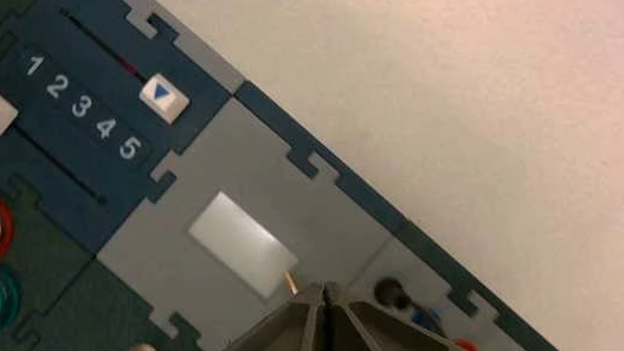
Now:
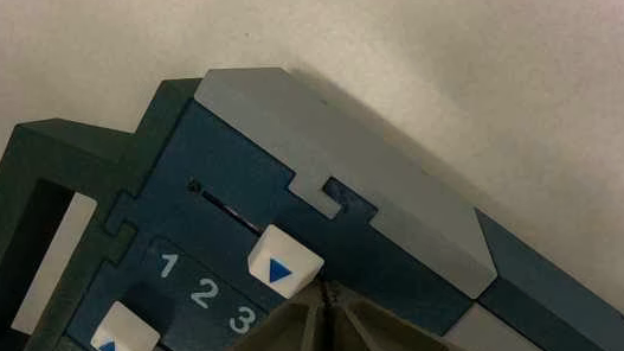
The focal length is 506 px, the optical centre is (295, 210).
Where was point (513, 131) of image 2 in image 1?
[287, 69]
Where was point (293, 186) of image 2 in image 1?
[129, 16]
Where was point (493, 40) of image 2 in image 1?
[277, 12]
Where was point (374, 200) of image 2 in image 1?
[177, 29]
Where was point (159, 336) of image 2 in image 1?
[17, 113]
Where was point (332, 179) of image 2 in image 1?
[153, 14]
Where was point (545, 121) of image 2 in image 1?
[307, 65]
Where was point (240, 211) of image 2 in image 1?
[92, 29]
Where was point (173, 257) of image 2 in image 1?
[39, 59]
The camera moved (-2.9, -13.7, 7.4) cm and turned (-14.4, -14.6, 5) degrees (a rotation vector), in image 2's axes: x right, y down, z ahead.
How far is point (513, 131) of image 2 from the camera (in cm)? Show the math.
In image 1: (287, 69)
Lens distortion: small
Without the rotation = (287, 69) rotated by (14.4, 14.6, -5) degrees = (405, -93)
Disparity in y = -93 − 131 = -224 px
Pixels from centre = -93 − 210 = -303 px
Depth = (focal length × move down − pixels from centre × move ahead) / disparity = (506 × (-13.7) − (-303) × 7.4) / (-224) = (-6932.2 − (-2242.2)) / (-224) = -4690 / (-224) = 20.9 cm
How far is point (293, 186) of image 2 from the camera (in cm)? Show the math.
In image 1: (129, 16)
Lens distortion: small
Without the rotation = (129, 16) rotated by (14.4, 14.6, -5) degrees = (228, -121)
Disparity in y = -121 − 186 = -307 px
Pixels from centre = -121 − 210 = -331 px
Depth = (focal length × move down − pixels from centre × move ahead) / disparity = (506 × (-13.7) − (-331) × 7.4) / (-307) = (-6932.2 − (-2449.4)) / (-307) = -4482.8 / (-307) = 14.6 cm
